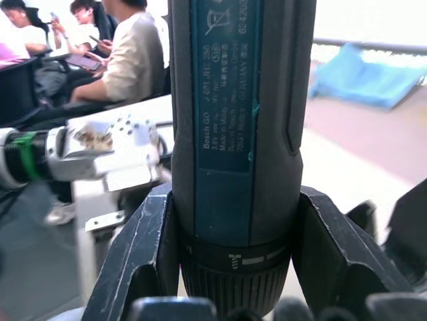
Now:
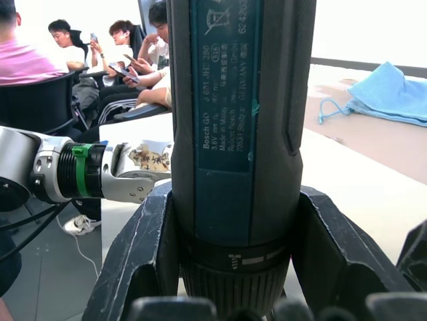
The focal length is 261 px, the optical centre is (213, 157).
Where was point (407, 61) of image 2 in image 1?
[369, 40]
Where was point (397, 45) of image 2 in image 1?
[360, 24]
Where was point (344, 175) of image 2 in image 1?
[306, 161]
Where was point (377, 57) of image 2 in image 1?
[342, 36]
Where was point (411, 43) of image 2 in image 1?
[372, 23]
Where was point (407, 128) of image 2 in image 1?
[365, 111]
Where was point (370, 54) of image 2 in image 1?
[335, 33]
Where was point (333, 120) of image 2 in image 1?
hidden
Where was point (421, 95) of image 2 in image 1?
[378, 77]
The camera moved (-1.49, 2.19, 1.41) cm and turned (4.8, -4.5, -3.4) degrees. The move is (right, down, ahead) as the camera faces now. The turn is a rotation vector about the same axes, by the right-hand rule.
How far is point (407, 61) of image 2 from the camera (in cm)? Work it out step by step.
Match in image 1: (369, 40)
Lens distortion: too large to triangulate
Depth by eye ≈ 70.1 cm
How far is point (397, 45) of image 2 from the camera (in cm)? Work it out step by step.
Match in image 1: (360, 24)
Lens distortion: too large to triangulate
Depth by eye ≈ 71.8 cm
